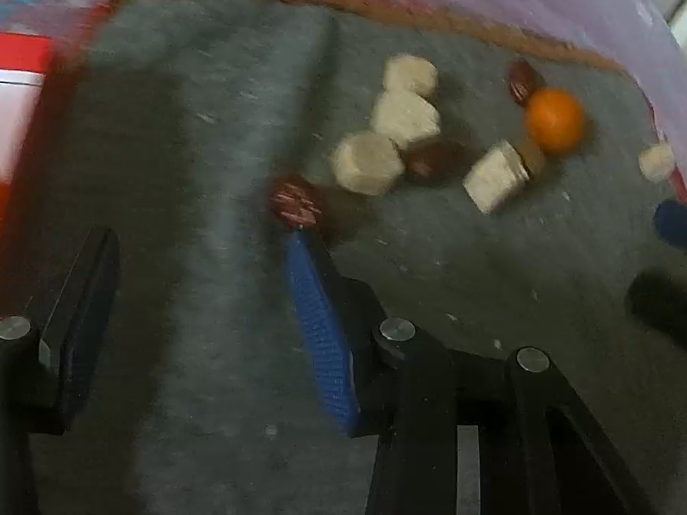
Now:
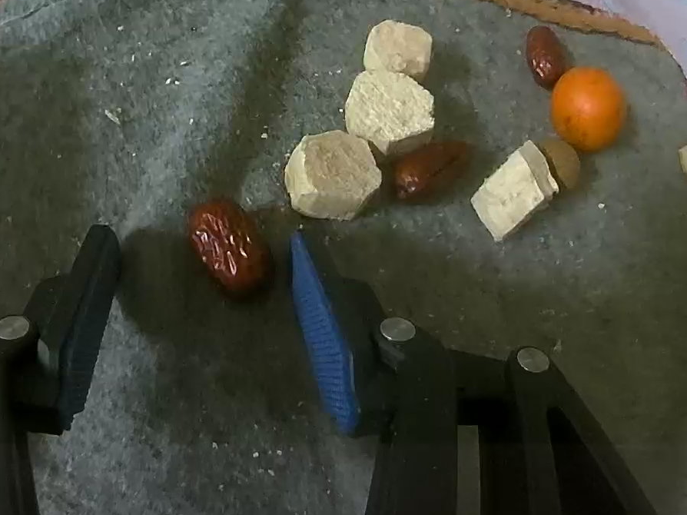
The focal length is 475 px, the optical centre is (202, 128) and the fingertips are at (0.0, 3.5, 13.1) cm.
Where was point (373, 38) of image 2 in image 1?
[392, 67]
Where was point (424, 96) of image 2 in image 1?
[430, 110]
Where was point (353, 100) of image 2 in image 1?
[379, 111]
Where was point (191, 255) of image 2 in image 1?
[273, 215]
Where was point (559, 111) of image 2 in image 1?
[531, 123]
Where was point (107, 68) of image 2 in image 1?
[198, 84]
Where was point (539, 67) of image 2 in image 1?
[517, 90]
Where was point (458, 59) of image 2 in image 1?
[455, 84]
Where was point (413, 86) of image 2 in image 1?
[422, 103]
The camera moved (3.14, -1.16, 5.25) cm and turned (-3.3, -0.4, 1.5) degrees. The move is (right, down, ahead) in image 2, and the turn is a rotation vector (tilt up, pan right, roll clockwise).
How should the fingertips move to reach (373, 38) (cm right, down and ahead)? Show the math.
In image 1: (392, 67)
Lens distortion: too large to triangulate
Estimated depth: about 15.5 cm
Right of the camera: about 5.9 cm
Down from the camera: about -3.1 cm
From the fingertips = (right, down, depth) - fingertips = (5.9, -3.1, 15.5) - (0.0, 3.5, 13.1) = (5.9, -6.6, 2.4) cm
Between the fingers? no
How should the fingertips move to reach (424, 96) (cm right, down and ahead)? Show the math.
In image 1: (430, 110)
Lens distortion: noticeable, but triangulation still works here
Without the rotation = (430, 110) rotated by (3.3, 0.4, -1.5) degrees = (434, 76)
Disparity in y = 76 - 96 = -20 px
Pixels from centre = 76 - 128 = -52 px
Depth = (focal length * move down - pixels from centre * move ahead) / disparity = (475 * (-1.16) - (-52) * 5.25) / (-20) = (-551 - (-273)) / (-20) = -278 / (-20) = 13.9 cm
Right of the camera: about 7.1 cm
Down from the camera: about -1.0 cm
From the fingertips = (right, down, depth) - fingertips = (7.1, -1.0, 13.9) - (0.0, 3.5, 13.1) = (7.1, -4.5, 0.8) cm
Between the fingers? no
